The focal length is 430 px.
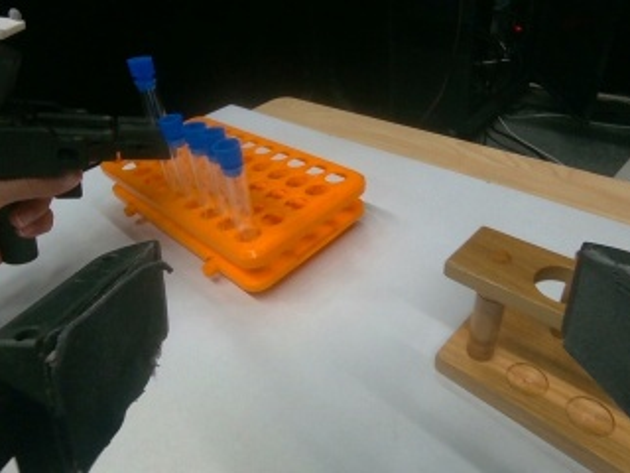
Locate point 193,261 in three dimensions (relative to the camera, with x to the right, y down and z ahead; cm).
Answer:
(-10.0, 2.0, 35.4)

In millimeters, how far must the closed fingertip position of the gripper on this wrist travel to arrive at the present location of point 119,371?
61

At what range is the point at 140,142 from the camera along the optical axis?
29.8 cm

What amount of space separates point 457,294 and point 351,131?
1.050 ft

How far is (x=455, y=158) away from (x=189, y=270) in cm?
30.5

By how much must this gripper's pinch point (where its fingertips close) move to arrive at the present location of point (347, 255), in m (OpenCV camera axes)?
(0.015, 0.008, 0.223)

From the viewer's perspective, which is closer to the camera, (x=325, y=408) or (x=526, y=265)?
(x=526, y=265)

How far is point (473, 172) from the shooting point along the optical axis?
443mm

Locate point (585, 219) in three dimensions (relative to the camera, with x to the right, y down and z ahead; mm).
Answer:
(213, -13, 332)

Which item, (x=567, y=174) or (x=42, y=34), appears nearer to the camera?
(x=567, y=174)

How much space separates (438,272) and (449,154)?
21.4 centimetres

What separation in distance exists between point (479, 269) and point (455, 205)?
0.627 ft

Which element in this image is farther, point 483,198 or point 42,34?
point 42,34

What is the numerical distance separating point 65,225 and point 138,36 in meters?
0.947

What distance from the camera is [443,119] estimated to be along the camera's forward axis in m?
1.616

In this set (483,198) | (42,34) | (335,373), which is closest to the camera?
(335,373)

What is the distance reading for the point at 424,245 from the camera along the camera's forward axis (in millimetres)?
334

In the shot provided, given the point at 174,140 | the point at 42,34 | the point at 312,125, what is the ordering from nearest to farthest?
the point at 174,140 → the point at 312,125 → the point at 42,34

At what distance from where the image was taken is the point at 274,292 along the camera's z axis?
0.314 metres

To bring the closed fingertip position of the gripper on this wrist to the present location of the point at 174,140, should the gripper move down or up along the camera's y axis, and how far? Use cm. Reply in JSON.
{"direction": "up", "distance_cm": 7.2}

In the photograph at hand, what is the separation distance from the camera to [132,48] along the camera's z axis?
1168 millimetres

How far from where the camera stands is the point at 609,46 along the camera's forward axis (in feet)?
4.291

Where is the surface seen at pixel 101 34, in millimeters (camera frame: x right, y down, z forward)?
(-549, -520, 1099)

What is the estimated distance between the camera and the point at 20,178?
10.30 inches

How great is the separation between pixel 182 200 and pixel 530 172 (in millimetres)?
337

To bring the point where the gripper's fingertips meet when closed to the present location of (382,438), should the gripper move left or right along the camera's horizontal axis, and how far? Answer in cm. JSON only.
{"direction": "right", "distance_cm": 2.5}

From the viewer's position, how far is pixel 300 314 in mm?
294
